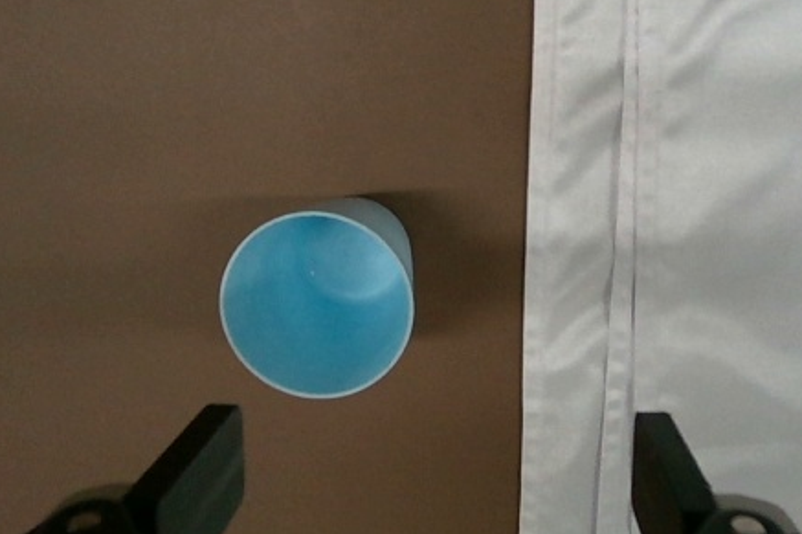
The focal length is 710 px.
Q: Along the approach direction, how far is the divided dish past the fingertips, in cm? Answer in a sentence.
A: I can't see the divided dish here.
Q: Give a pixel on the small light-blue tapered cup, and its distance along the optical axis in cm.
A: (318, 301), 35.2cm
